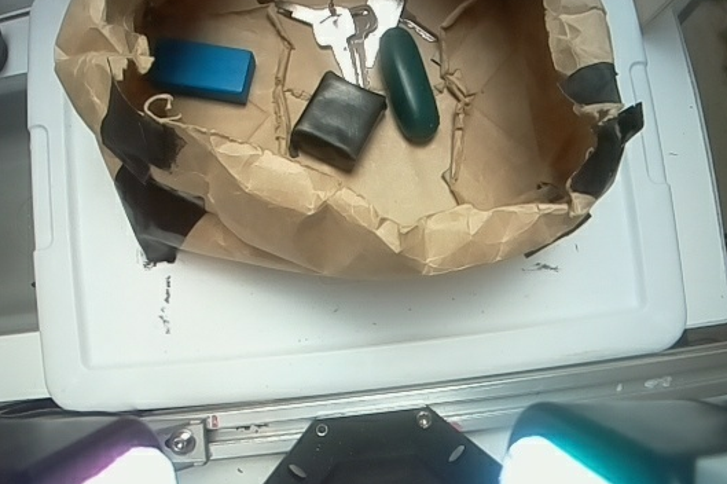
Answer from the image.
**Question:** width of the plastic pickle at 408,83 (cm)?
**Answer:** My estimate is 2.7 centimetres.

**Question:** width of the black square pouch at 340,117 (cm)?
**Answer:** My estimate is 4.1 centimetres.

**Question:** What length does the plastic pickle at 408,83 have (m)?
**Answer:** About 0.074 metres, I think.

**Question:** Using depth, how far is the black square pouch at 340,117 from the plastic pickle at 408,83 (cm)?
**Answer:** The distance is about 4.7 centimetres.

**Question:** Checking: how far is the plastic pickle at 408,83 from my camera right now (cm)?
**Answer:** Estimated at 27.1 centimetres.

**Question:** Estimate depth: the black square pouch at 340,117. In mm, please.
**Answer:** Approximately 272 millimetres.

